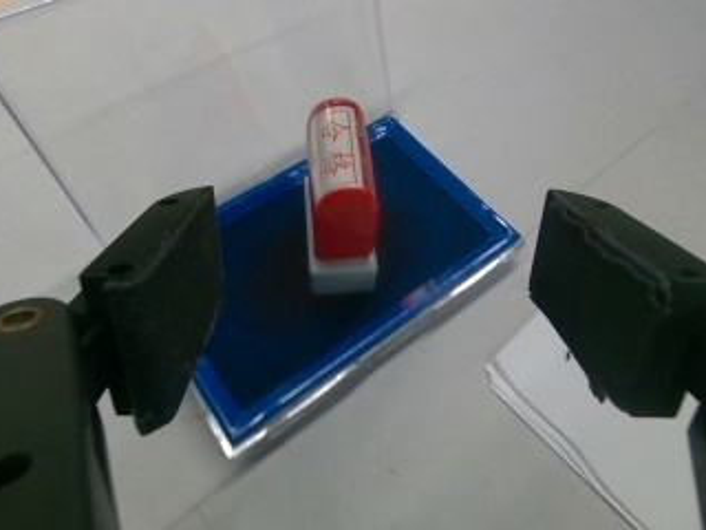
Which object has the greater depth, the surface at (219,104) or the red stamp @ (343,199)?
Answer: the surface at (219,104)
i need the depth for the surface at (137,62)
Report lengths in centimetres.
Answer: approximately 16.5 cm
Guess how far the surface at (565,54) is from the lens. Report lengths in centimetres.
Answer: approximately 27.7 cm
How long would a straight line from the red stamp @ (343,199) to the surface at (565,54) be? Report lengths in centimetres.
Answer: approximately 21.6 cm
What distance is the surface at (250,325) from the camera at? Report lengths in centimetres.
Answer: approximately 16.9 cm
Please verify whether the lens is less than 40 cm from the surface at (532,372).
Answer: yes
